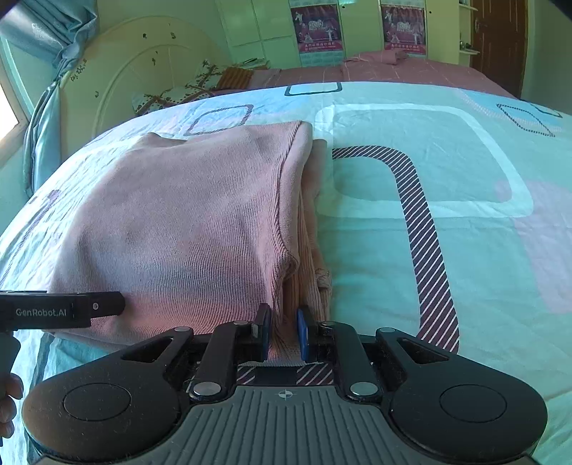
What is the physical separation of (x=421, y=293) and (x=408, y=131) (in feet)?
0.78

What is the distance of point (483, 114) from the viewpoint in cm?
31.3

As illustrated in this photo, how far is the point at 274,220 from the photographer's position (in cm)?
15.2

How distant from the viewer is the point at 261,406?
0.05 m

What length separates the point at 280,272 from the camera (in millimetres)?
124

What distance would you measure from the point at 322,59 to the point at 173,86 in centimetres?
142.6

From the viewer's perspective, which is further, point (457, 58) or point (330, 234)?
point (457, 58)

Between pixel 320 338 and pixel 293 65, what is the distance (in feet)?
8.37

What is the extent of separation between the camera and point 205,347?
82 millimetres

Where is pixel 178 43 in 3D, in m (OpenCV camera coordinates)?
(-0.640, -1.232, 1.166)

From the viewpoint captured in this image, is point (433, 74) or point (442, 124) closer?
point (442, 124)

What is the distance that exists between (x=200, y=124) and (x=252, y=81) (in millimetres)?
1383

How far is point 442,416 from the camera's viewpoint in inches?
1.65

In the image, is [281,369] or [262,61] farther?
[262,61]

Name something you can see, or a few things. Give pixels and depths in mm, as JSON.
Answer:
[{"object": "pink rib-knit garment", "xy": [186, 229], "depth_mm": 174}]

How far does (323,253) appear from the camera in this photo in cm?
20.0

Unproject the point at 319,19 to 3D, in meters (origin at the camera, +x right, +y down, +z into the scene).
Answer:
(0.300, -1.938, 1.627)

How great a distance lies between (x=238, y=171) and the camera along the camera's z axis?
0.20m
